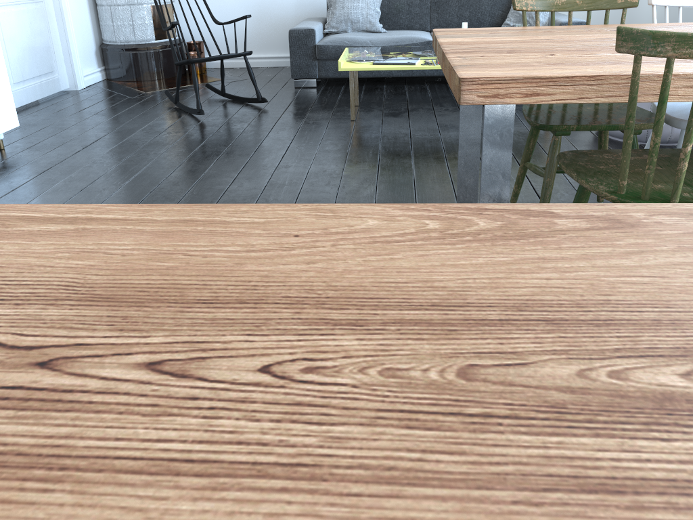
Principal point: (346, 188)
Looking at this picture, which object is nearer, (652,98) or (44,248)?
(44,248)

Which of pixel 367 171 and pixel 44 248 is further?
pixel 367 171

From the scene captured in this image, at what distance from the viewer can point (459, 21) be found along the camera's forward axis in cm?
536

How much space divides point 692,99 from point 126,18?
16.7 feet

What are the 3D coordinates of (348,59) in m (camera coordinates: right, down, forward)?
(0.03, -2.13, 9.78)

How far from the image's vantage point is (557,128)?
196 centimetres

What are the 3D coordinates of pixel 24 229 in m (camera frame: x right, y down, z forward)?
(-0.11, 0.01, 0.19)

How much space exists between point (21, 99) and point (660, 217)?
201 inches

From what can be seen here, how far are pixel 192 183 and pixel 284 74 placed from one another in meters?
2.96

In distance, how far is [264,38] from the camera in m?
5.99

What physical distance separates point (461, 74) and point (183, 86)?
4283 mm

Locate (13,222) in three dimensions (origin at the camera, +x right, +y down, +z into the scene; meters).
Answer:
(-0.11, 0.01, 0.20)

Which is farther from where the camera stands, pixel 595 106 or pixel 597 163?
pixel 595 106

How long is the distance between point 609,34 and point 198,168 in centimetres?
201

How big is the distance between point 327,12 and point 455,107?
178cm

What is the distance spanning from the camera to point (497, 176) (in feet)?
5.39

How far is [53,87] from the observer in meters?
4.97

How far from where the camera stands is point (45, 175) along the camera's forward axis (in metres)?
3.05

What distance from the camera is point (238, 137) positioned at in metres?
3.59

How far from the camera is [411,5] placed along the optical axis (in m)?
5.38

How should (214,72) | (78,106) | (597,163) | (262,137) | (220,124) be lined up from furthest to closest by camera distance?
(214,72)
(78,106)
(220,124)
(262,137)
(597,163)

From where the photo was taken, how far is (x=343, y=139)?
3.48 meters

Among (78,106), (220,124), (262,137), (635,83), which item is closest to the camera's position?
(635,83)
